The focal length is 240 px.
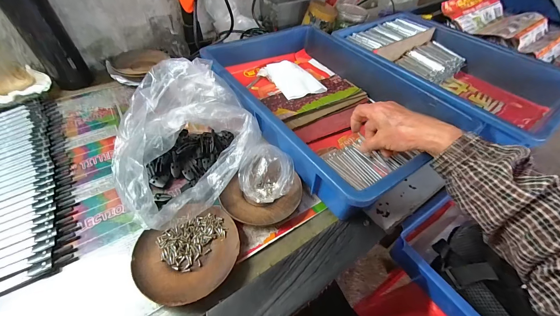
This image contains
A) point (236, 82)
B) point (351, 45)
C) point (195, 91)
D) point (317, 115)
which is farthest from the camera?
point (351, 45)

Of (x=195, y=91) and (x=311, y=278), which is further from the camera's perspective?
(x=195, y=91)

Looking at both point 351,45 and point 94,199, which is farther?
point 351,45

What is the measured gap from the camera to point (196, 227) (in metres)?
0.307

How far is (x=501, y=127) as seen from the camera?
372mm

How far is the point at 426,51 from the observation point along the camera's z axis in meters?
0.594

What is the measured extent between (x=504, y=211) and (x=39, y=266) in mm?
490

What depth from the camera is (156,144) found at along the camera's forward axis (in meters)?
0.340

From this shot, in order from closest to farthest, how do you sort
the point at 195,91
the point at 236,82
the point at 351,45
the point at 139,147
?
1. the point at 139,147
2. the point at 195,91
3. the point at 236,82
4. the point at 351,45

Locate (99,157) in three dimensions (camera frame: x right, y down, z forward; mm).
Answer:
(-288, -1, 387)

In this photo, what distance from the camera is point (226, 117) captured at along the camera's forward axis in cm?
36.8

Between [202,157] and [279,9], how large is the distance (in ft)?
1.526

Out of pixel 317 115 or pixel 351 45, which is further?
pixel 351 45

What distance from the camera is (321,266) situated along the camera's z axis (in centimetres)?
28.6

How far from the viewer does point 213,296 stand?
25.7 centimetres

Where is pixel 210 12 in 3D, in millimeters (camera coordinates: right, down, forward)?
(-167, -348, 581)

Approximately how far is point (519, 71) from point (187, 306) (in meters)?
0.762

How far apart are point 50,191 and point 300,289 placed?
0.353 m

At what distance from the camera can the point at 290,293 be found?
0.867 feet

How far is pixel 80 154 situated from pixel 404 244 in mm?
534

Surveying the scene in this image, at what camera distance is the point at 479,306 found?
353 millimetres

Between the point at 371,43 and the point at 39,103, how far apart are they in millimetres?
675

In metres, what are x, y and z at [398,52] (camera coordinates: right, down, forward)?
(0.278, -0.249, 0.572)
